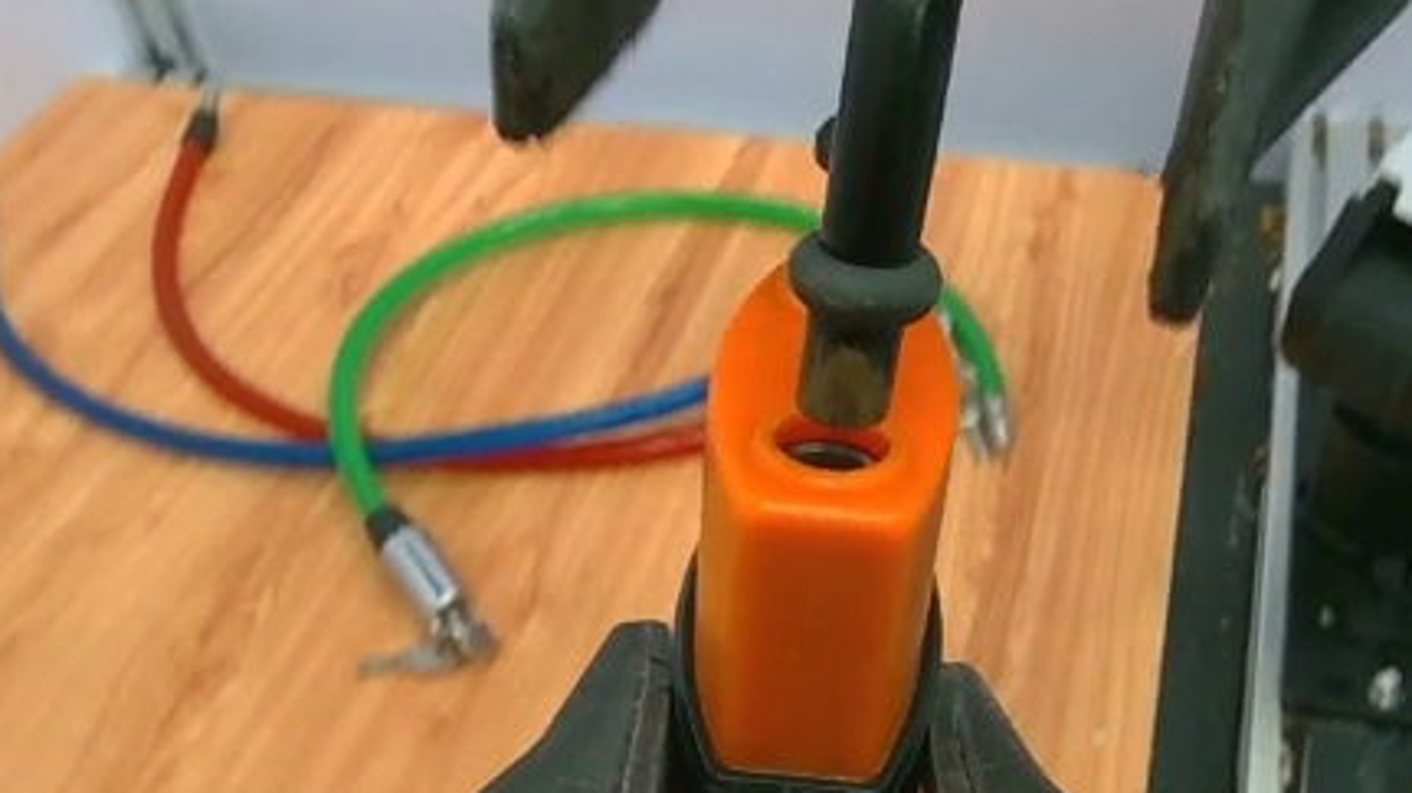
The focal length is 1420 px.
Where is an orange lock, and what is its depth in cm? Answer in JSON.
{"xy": [827, 496], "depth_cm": 9.7}
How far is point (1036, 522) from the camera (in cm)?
58.8
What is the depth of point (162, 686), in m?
0.551
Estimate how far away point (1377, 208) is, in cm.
47.0
